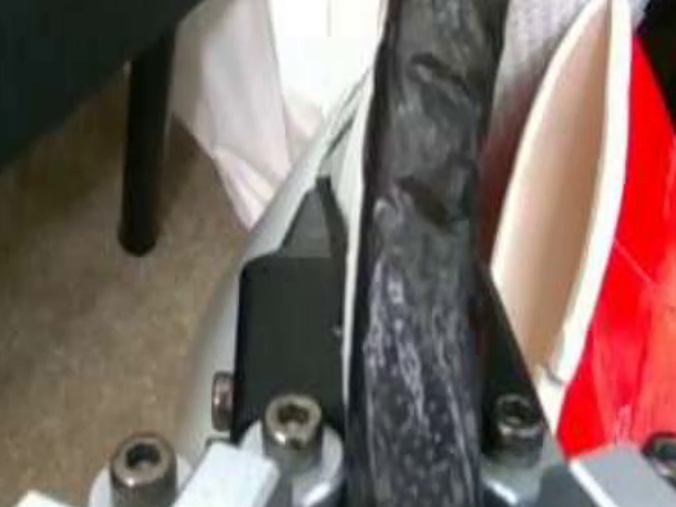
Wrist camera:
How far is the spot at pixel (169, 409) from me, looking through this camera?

0.455 metres

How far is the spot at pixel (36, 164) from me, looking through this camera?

0.492 metres

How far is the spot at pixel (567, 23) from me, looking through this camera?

0.158 metres

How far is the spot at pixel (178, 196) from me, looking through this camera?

0.516 metres

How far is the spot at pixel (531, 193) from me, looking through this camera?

0.157 metres

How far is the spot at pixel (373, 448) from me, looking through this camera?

0.088 metres

